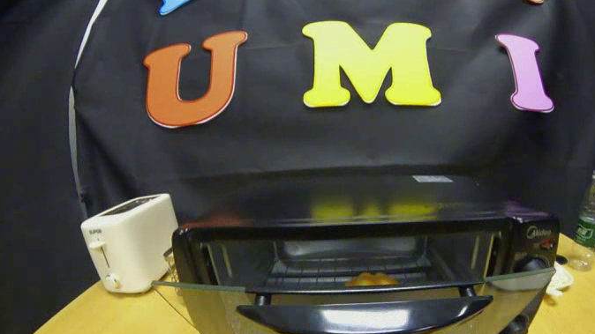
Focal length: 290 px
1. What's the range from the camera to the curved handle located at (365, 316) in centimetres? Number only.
10.3
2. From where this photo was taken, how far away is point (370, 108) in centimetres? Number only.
59.7
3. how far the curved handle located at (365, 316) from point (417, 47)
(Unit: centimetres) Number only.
68.0
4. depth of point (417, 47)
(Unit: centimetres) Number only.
58.4
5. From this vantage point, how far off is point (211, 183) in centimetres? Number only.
64.4
